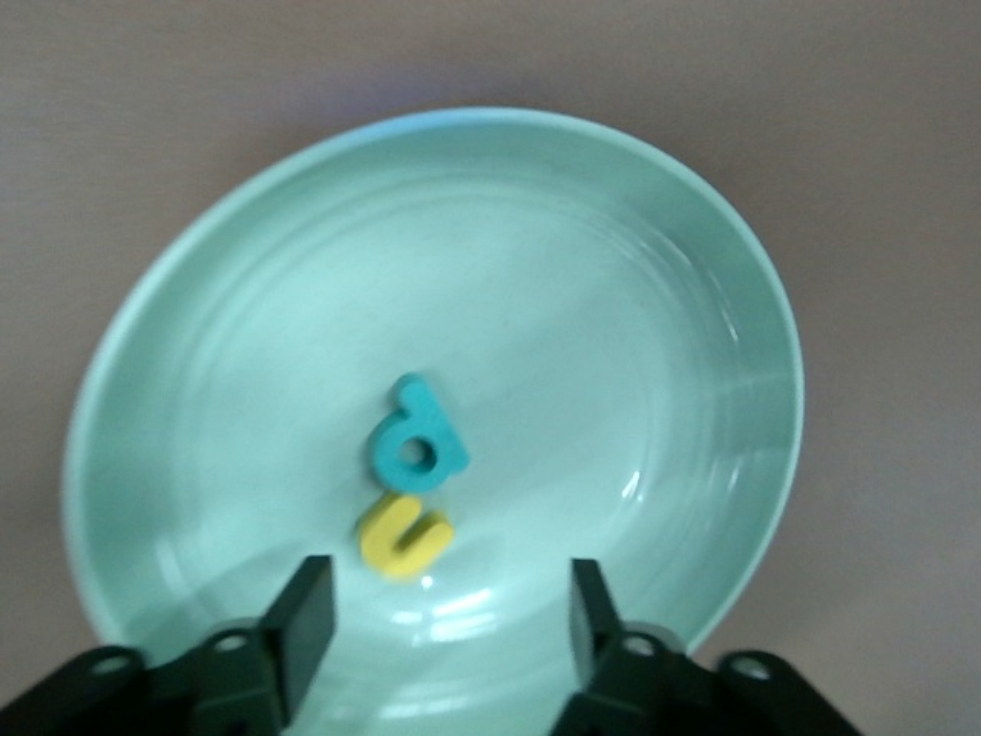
(1) State the lateral offset of the round mint-green plate near (590, 313) with respect to the gripper tips.
(A) 3.9 centimeters right
(B) 3.9 centimeters left
Solution: A
(2) Would a 3.9 centimeters advance of the TCP along its approach vector fall short of the round mint-green plate near (590, 313)?
(A) Yes
(B) No
Solution: B
